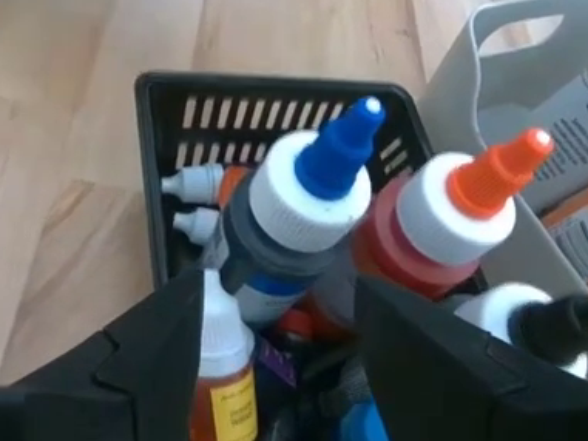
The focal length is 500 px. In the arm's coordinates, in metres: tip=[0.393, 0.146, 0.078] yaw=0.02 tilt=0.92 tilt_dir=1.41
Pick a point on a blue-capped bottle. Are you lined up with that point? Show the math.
Blue-capped bottle: pixel (300, 201)
Where the gripper would land if it went straight down: (256, 327)
Offset right in the image ≈ 0.000 m
Offset up in the image ≈ 0.019 m
Image right, in the arm's axes = (cos(yaw), sin(yaw)) = (cos(0.02), sin(0.02)) = (1.000, 0.020)
Image up, in the arm's axes = (-sin(yaw), cos(yaw)) = (-0.020, 1.000)
Move = offset right × image right + offset up × image up = 0.000 × (1.000, 0.020) + 0.019 × (-0.020, 1.000) = (0.000, 0.019) m
Target = tip + move = (0.393, 0.146) + (0.000, 0.019) = (0.393, 0.165) m
Distance to move = √(0.000² + 0.019²) = 0.019 m
Lined up (within 0.02 m)? 0.019 < 0.02, so yes
